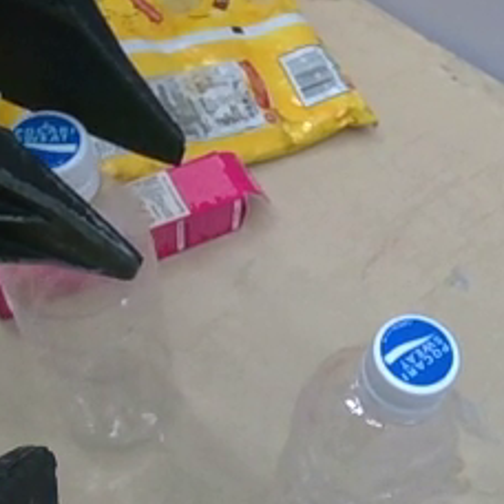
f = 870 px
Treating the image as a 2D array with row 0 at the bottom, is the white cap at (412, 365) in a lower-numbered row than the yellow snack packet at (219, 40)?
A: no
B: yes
B
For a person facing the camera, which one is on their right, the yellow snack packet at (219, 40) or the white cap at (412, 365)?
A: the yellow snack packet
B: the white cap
A
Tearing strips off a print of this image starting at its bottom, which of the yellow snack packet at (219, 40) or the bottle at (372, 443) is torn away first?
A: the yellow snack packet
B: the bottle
B
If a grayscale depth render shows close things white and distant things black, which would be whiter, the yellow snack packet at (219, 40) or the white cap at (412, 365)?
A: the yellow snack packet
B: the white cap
B
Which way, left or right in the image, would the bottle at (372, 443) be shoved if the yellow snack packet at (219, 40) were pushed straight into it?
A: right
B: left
A
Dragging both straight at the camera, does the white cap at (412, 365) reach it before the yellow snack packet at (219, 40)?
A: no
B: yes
B
